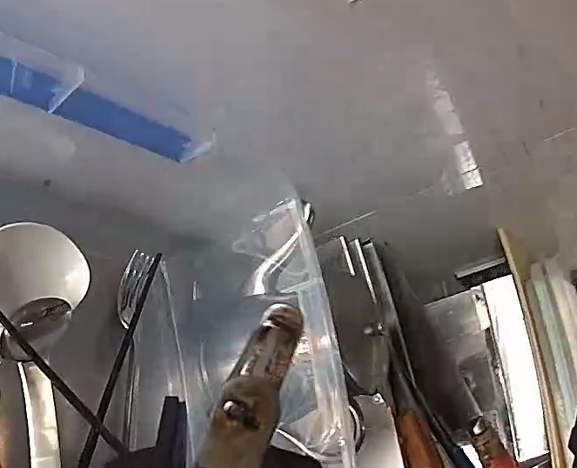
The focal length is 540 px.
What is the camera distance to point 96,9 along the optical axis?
245mm

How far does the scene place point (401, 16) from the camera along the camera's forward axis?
11.75 inches

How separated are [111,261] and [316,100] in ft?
0.70

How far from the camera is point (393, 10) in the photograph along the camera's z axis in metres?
0.29

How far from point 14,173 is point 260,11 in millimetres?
198

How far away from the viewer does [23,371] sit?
12.07 inches

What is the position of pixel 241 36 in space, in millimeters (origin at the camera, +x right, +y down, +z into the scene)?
(-24, -112, 290)

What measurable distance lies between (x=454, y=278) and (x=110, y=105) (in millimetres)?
533

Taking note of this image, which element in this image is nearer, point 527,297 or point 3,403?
point 3,403

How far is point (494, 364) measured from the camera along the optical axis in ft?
1.99

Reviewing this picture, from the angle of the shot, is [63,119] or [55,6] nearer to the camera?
[55,6]

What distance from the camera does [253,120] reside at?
356mm

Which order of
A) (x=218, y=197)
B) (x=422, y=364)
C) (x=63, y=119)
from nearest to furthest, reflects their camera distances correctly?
1. (x=63, y=119)
2. (x=218, y=197)
3. (x=422, y=364)

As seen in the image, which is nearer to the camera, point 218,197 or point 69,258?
point 69,258

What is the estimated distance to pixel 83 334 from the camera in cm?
37.5

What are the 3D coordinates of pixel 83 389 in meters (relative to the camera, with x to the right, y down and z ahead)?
(-0.148, 0.112, 0.356)

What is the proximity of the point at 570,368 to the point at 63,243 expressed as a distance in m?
0.52

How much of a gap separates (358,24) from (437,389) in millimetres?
395

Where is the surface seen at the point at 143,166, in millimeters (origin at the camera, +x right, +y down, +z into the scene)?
(-102, -49, 370)

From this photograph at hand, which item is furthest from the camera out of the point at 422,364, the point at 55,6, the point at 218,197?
the point at 422,364

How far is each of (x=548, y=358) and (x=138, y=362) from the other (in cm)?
45.0

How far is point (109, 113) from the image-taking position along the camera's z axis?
0.31m

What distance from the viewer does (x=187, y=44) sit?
28.6cm
